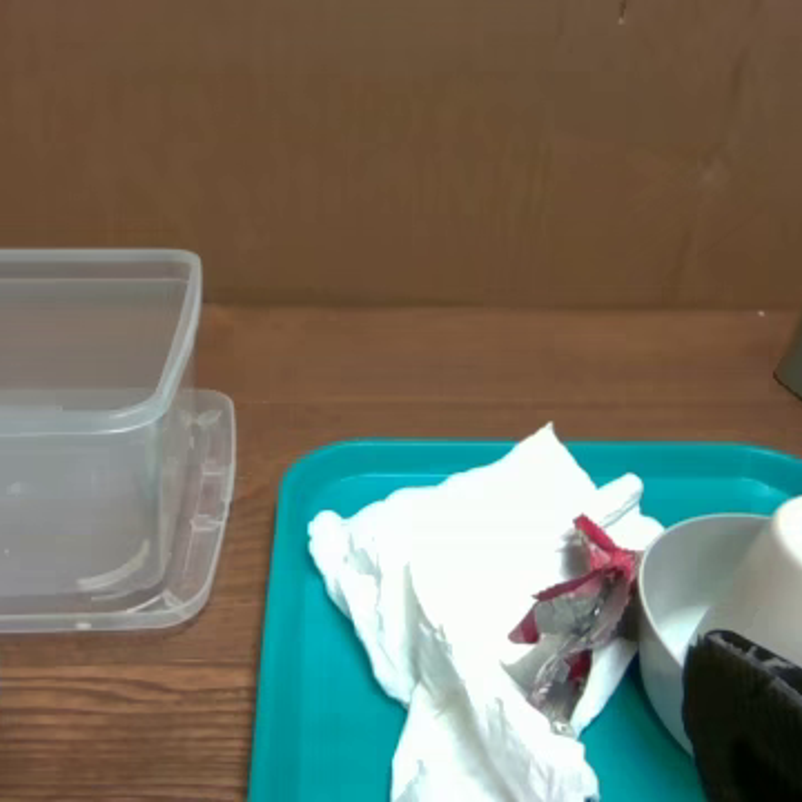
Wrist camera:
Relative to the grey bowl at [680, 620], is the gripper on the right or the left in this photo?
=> Left
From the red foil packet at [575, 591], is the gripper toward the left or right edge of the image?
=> Left
